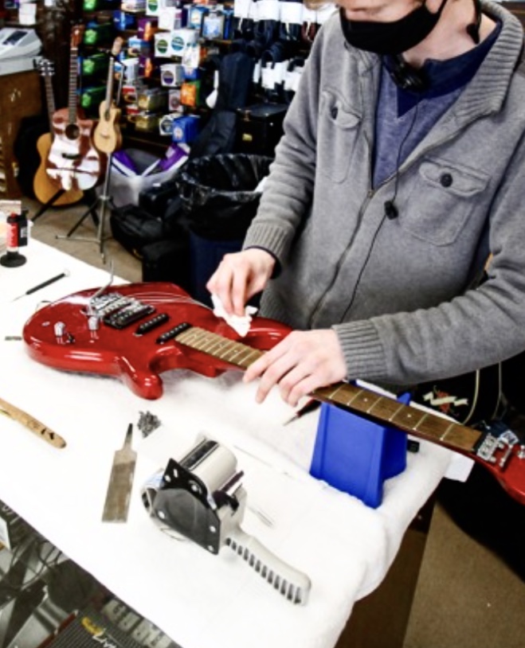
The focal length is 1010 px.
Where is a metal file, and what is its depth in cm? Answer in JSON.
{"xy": [120, 482], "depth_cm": 136.5}
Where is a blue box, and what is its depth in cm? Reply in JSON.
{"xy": [357, 453], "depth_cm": 135.0}
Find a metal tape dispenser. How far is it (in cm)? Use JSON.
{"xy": [217, 513], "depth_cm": 125.9}
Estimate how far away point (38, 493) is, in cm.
134.8
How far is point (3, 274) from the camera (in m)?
1.718
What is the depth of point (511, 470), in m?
1.291
